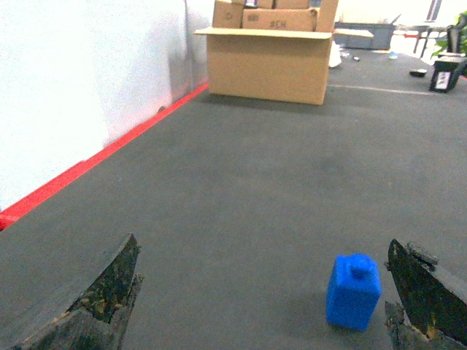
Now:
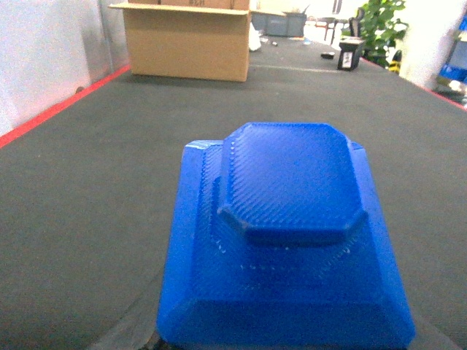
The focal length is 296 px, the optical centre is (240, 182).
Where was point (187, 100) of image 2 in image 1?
[260, 125]
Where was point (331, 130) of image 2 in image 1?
moved
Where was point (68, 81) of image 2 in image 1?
[152, 101]
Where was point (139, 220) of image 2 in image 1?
[201, 264]
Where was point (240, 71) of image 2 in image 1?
[317, 94]
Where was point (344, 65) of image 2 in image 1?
[438, 87]
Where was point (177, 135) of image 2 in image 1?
[247, 165]
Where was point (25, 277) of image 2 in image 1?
hidden
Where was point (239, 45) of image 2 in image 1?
[318, 68]
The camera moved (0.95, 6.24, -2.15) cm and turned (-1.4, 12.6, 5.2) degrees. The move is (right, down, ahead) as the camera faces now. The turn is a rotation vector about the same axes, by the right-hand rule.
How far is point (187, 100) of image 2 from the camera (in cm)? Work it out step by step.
Same point in image 1: (260, 125)
Lens distortion: small
With the camera's turn undone = (260, 125) rotated by (1.4, -12.6, -5.2) degrees = (189, 118)
Shift in y = 118 - 100 = 18 px
Pixels from centre = 118 - 182 = -64 px
Depth = (focal length × move down - pixels from centre × move ahead) / shift = (296 × 6.24 - (-64) × (-2.15)) / 18 = (1847.04 - 137.6) / 18 = 1709.44 / 18 = 95.0 cm
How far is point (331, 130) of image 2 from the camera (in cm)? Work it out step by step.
Same point in image 1: it moved, so can't triangulate
Depth ≈ 7.3 cm
